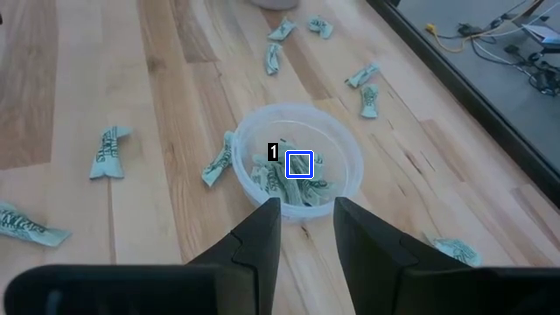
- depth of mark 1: 25.6 centimeters.
